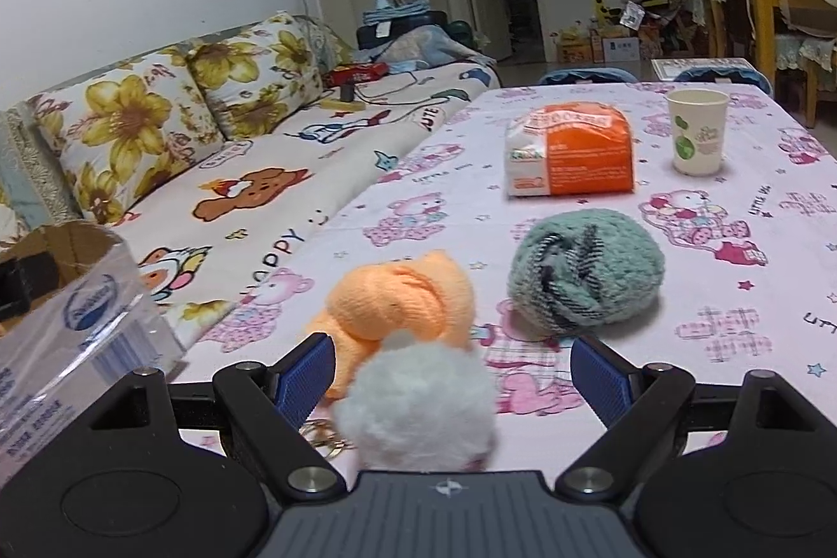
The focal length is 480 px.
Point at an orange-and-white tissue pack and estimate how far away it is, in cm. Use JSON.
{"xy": [572, 147], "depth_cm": 32.0}
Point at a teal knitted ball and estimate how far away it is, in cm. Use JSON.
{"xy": [586, 268], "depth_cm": 19.6}
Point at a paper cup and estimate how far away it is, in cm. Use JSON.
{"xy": [696, 113], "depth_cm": 31.0}
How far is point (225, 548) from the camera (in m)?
0.041
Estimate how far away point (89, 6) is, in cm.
89.2
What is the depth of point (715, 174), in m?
0.326
